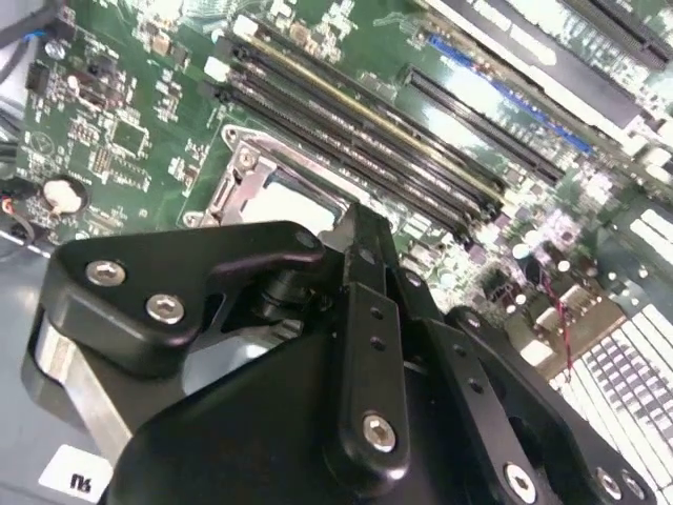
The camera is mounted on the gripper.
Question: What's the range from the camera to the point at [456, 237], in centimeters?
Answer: ~21.6 cm

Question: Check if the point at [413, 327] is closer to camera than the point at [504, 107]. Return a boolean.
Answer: true

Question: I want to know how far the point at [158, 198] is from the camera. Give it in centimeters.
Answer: ~23.1 cm

